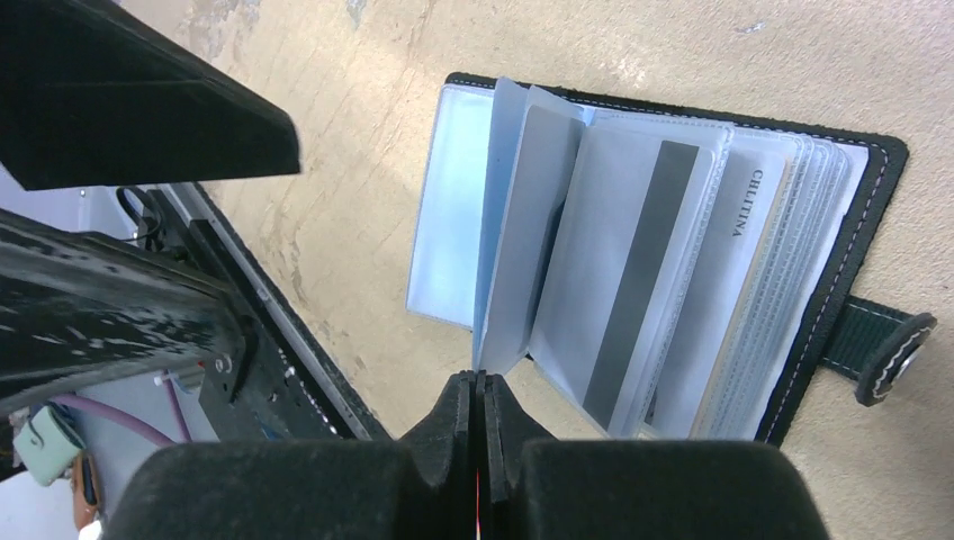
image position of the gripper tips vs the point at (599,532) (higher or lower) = higher
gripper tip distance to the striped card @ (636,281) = 6 cm
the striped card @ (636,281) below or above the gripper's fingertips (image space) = above
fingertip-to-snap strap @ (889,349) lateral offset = 8 cm right
